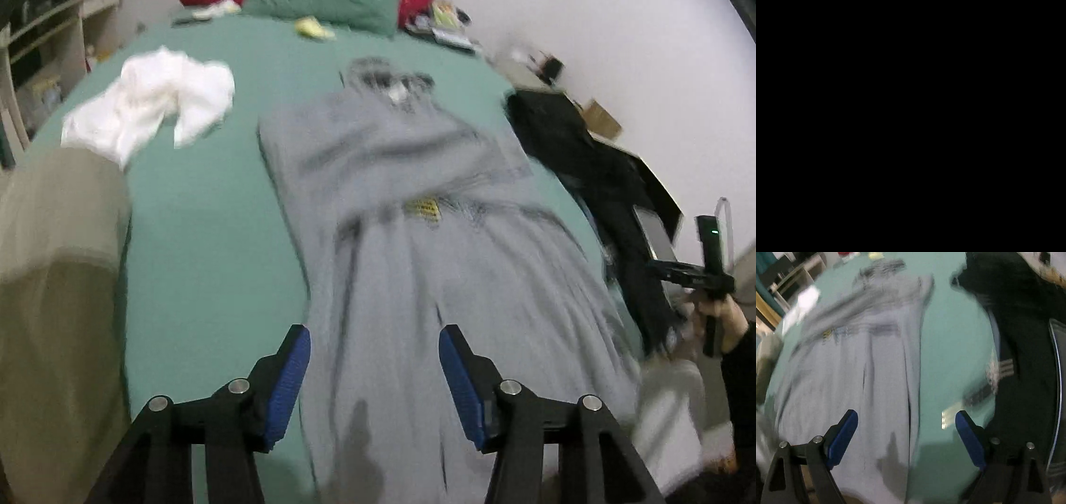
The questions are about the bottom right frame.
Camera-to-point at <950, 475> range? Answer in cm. About 16.5 centimeters.
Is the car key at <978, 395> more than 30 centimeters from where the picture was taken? No.
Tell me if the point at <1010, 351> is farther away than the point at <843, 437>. Yes.
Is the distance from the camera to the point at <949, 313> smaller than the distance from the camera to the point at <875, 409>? No.
